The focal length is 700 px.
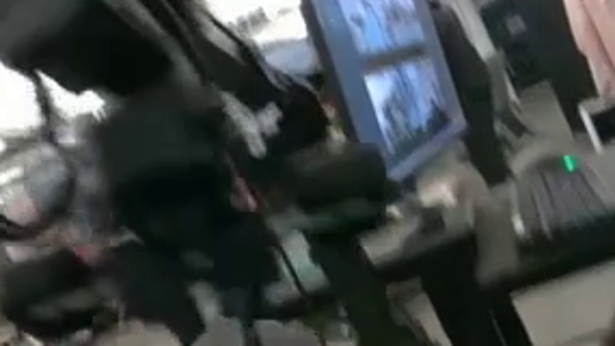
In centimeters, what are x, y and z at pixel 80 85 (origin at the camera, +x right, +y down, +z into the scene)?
(-10.5, -4.1, 31.4)

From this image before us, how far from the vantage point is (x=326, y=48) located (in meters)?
1.025

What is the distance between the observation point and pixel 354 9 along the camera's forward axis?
1.158 metres

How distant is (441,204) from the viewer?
1.288 meters

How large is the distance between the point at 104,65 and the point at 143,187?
0.212ft

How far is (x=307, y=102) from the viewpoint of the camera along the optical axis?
24.31 inches

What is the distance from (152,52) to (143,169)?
8.7 centimetres

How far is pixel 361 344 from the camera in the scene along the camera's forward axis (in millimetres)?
686

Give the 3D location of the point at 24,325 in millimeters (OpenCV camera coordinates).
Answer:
(-132, 71, 307)

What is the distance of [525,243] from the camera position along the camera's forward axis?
1108 mm

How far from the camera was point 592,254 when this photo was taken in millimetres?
1059

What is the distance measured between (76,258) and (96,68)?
87 millimetres

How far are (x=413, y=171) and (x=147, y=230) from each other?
0.927 meters

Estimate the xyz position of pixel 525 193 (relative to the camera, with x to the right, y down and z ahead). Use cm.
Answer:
(38.9, 4.1, 136.7)

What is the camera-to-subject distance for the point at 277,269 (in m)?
0.320

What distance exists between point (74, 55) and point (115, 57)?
0.89 inches

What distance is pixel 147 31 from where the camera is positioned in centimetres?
33.9
